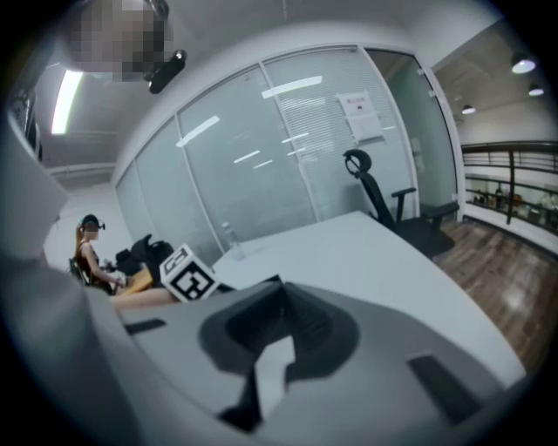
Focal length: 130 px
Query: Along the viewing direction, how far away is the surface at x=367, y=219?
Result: The depth is 65.4 cm.
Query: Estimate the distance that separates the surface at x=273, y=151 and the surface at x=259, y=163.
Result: Around 16.3 cm, point to point.
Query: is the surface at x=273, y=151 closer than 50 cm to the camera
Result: no
